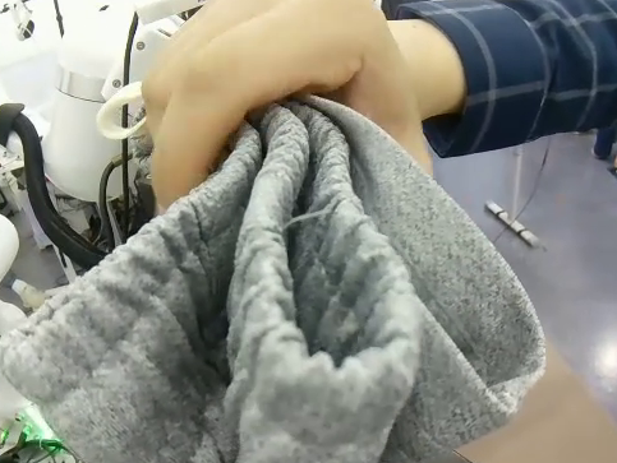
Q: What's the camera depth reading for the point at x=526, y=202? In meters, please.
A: 2.7
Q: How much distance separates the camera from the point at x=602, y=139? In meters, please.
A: 2.9
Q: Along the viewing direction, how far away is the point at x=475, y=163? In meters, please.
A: 3.2
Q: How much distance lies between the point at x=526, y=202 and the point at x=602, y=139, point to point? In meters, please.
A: 1.0
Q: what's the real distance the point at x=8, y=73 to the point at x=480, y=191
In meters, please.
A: 2.9
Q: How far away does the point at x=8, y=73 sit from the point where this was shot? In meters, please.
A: 2.0
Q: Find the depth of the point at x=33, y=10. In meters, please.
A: 1.9
